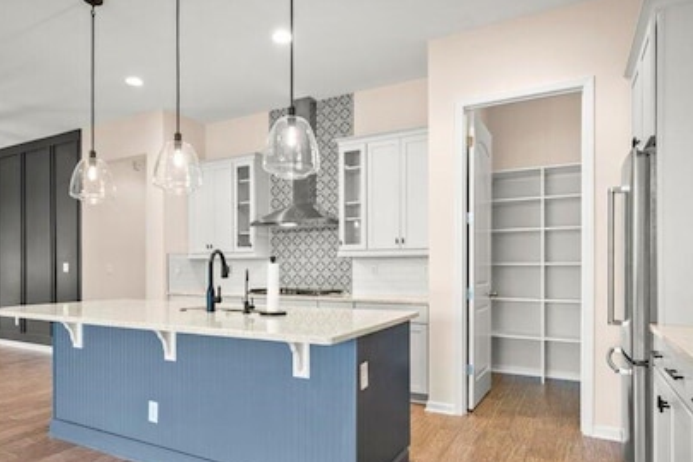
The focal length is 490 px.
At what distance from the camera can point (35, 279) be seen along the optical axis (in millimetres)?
6895

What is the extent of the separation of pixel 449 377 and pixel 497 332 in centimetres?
161

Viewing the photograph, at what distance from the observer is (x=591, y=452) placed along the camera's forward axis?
312 cm

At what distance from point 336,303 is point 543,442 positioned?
2097 mm

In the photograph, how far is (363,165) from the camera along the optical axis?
4751mm

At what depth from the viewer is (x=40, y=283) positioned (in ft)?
22.4

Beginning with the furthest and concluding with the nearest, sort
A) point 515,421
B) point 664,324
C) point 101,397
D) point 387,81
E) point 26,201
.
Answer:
point 26,201
point 387,81
point 515,421
point 101,397
point 664,324

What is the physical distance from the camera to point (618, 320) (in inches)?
114

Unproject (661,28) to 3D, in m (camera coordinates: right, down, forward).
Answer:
(1.47, -0.94, 2.52)

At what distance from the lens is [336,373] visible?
228 centimetres

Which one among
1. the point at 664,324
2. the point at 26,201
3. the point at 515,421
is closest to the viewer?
the point at 664,324

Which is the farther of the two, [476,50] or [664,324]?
[476,50]

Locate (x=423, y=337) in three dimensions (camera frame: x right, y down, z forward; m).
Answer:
(0.65, 0.93, 4.17)

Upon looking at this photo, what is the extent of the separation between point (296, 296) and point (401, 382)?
82.8 inches

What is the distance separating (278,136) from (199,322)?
3.53 ft

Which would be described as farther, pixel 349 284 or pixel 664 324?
pixel 349 284

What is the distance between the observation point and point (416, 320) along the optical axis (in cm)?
420

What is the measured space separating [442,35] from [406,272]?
208 cm

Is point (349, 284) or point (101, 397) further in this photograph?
point (349, 284)

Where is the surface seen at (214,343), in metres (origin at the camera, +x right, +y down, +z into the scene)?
(-0.74, 0.63, 2.62)

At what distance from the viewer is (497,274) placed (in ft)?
17.8

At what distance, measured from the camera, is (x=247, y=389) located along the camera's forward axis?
2.51 m

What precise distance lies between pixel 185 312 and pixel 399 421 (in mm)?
1465
